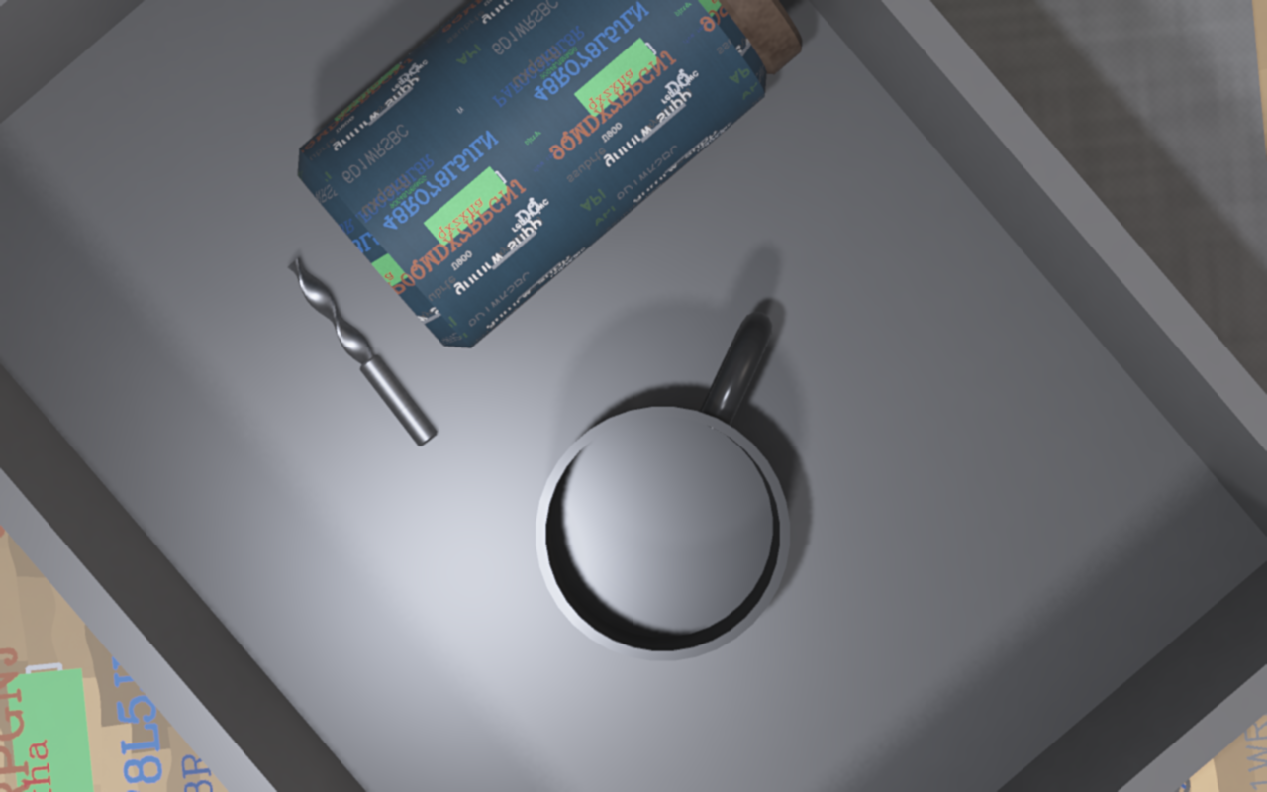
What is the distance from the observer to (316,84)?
1315 millimetres

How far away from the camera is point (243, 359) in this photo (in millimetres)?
1315

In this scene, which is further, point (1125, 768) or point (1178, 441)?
point (1178, 441)

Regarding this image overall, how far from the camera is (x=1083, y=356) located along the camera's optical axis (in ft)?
4.315

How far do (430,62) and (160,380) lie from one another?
0.155 metres

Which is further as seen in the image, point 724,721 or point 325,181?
point 724,721

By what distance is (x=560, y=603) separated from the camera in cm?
124.0

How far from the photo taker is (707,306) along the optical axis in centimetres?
131.5

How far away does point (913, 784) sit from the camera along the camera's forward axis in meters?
1.315

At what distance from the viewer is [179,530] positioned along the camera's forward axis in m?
1.315

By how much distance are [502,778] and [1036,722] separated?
176 millimetres

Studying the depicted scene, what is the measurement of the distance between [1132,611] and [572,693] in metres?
0.186

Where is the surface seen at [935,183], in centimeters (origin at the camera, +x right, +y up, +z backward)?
(9.9, 7.0, -131.5)

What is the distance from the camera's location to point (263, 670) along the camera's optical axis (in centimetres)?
131.6

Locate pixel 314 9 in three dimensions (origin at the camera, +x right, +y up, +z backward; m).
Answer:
(-0.105, 0.127, -1.315)

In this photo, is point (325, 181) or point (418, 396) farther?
point (418, 396)

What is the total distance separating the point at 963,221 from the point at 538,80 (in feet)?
0.557

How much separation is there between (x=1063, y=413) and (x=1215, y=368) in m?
0.170

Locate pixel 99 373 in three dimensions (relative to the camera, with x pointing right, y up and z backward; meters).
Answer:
(-0.175, 0.007, -1.315)

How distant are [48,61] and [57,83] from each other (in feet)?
0.108

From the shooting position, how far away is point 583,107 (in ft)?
4.015
